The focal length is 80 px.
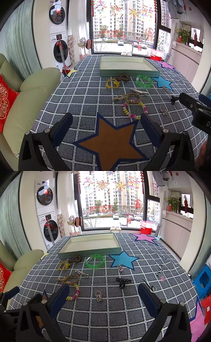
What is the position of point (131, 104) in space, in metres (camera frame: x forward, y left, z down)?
(0.225, -0.072, 0.041)

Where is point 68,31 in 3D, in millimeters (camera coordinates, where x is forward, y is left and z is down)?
(1511, 968, -1512)

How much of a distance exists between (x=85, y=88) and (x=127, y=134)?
0.666 ft

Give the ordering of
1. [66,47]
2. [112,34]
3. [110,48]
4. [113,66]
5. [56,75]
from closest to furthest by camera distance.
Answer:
[113,66], [56,75], [66,47], [112,34], [110,48]

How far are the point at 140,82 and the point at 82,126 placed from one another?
0.241 metres

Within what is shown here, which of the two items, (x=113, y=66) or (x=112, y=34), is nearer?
(x=113, y=66)

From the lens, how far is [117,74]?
0.332m

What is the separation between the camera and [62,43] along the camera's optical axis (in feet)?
4.317

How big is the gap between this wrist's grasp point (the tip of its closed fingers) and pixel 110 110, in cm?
8.4

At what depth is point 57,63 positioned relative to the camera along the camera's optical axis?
1.300 metres

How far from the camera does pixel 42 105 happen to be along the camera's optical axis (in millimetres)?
348

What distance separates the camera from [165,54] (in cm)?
171.4

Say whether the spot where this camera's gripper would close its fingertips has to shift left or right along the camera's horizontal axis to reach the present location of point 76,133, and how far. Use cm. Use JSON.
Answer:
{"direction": "left", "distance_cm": 6.9}

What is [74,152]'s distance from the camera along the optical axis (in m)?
0.121

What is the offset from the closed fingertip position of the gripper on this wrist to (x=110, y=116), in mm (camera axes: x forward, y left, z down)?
(66, -9, 31)

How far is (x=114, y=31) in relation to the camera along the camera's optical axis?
66.59 inches

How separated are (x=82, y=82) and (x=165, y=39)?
2525mm

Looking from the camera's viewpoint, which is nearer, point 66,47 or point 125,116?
point 125,116

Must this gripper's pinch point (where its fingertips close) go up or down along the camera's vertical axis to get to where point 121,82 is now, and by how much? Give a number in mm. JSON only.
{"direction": "up", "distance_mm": 63}

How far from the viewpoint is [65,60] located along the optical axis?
1.572 meters

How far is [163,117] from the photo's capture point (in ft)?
0.590

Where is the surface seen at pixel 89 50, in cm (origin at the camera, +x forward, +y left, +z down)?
(188.5, 42.8, -102.0)

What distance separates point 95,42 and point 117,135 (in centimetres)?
227.6

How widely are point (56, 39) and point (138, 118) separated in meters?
1.720

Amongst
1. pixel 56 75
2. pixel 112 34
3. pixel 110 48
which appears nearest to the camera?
pixel 56 75

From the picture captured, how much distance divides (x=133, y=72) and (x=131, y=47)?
199.1 centimetres

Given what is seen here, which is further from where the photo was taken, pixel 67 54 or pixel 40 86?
pixel 67 54
